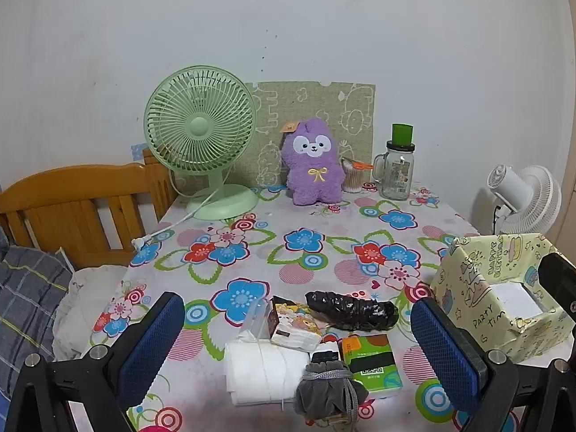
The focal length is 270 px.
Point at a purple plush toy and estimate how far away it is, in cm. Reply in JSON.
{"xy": [313, 161], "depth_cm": 61.6}
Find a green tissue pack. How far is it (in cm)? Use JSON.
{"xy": [375, 364], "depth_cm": 23.9}
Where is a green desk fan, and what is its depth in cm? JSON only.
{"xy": [201, 141], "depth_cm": 46.2}
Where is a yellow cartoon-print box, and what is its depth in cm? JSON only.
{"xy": [478, 308], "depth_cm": 23.1}
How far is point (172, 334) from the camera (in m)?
0.094
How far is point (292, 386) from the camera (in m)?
0.218
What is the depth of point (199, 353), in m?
0.278
